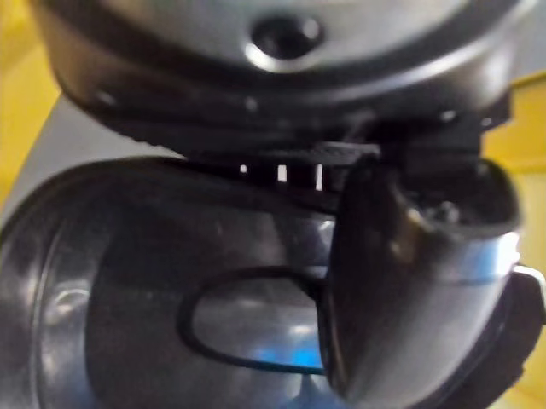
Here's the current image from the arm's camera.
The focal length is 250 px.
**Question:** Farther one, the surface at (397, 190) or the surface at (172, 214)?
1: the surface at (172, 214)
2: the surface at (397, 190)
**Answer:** 1: the surface at (172, 214)

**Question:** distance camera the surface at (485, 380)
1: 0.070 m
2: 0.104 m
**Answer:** 2: 0.104 m

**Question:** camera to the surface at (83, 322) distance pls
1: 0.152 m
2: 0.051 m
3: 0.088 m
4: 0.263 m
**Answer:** 3: 0.088 m

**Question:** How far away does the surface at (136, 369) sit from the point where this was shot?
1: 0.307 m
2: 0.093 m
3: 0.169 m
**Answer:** 2: 0.093 m

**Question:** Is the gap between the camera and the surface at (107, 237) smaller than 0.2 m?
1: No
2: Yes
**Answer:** 2: Yes

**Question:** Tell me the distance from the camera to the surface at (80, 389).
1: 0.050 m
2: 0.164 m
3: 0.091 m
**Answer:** 3: 0.091 m

